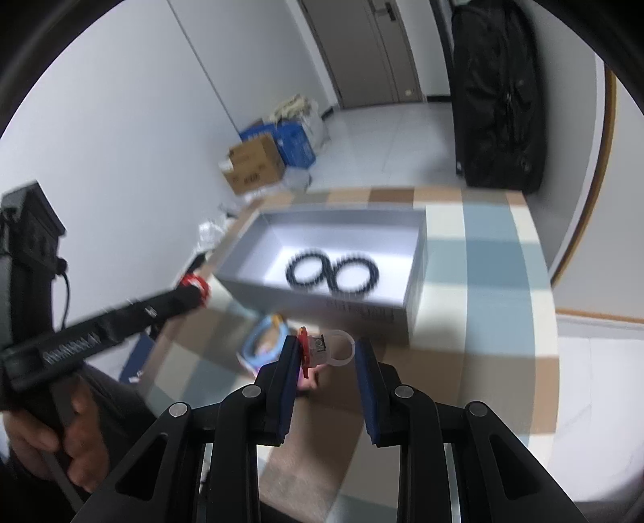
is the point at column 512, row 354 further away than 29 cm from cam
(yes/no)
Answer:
No.
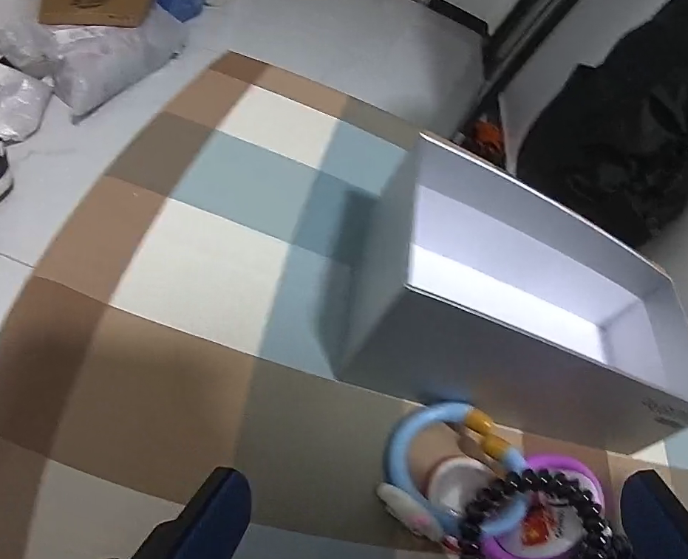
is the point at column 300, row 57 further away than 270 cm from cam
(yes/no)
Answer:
No.
